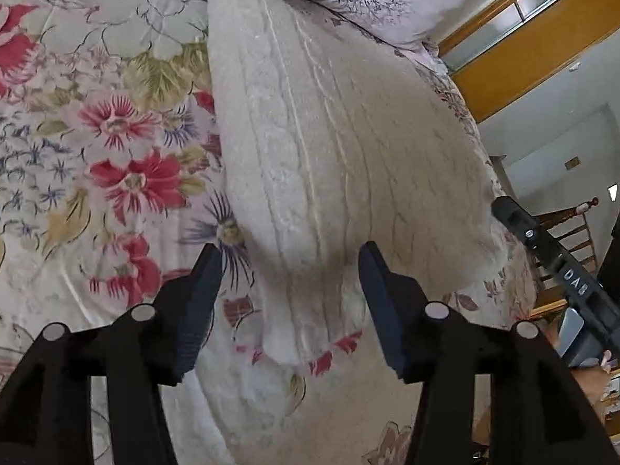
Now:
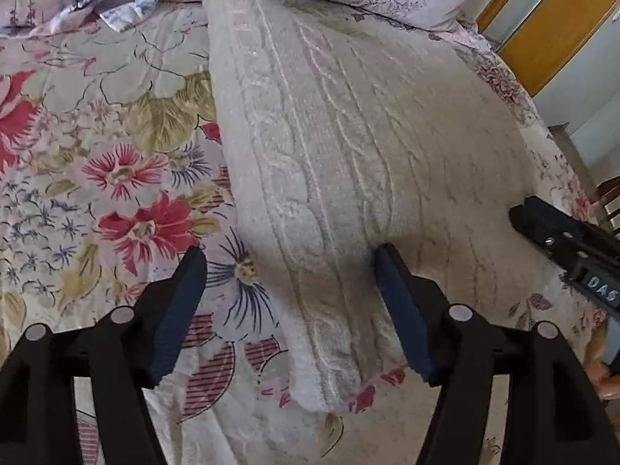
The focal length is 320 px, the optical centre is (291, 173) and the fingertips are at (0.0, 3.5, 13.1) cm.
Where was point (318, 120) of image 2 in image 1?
[310, 102]
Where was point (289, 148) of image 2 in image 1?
[285, 122]
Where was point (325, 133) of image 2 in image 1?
[315, 115]
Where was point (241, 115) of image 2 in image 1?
[241, 89]
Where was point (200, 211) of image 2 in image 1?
[188, 171]
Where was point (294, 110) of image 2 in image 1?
[289, 91]
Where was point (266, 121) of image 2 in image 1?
[264, 97]
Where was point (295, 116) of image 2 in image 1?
[290, 95]
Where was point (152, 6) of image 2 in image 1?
out of view
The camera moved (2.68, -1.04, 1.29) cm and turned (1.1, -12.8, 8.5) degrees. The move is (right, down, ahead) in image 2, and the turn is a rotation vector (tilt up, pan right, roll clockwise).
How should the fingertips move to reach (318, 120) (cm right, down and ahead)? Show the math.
Same point in image 1: (310, 102)
Lens distortion: small
Without the rotation = (310, 102) rotated by (-1.1, 12.8, -8.5) degrees = (373, 99)
Shift in x = 373 - 318 = 55 px
Pixels from centre = 373 - 291 = 82 px
Depth = (focal length · move right - pixels from centre · move ahead) / shift = (320 · 2.68 - 82 · 1.29) / 55 = (857.6 - 105.78) / 55 = 751.82 / 55 = 13.7 cm
Right of the camera = (x - centre x) · depth / focal length = (318 - 291) · 13.7 / 320 = 1.2 cm
Down from the camera = (y - centre y) · depth / focal length = (120 - 173) · 13.7 / 320 = -2.3 cm
Offset = (right, down, depth) - fingertips = (1.2, -2.3, 13.7) - (0.0, 3.5, 13.1) = (1.2, -5.8, 0.6) cm
Between the fingers? no
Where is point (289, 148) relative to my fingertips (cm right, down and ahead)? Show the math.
Same point in image 1: (285, 122)
Lens distortion: small
Without the rotation = (285, 122) rotated by (-1.1, 12.8, -8.5) degrees = (350, 124)
Shift in x = 350 - 289 = 61 px
Pixels from centre = 350 - 291 = 59 px
Depth = (focal length · move right - pixels from centre · move ahead) / shift = (320 · 2.68 - 59 · 1.29) / 61 = (857.6 - 76.11) / 61 = 781.49 / 61 = 12.8 cm
Right of the camera = (x - centre x) · depth / focal length = (289 - 291) · 12.8 / 320 = -0.1 cm
Down from the camera = (y - centre y) · depth / focal length = (148 - 173) · 12.8 / 320 = -1.0 cm
Offset = (right, down, depth) - fingertips = (-0.1, -1.0, 12.8) - (0.0, 3.5, 13.1) = (-0.1, -4.5, -0.3) cm
Between the fingers? no
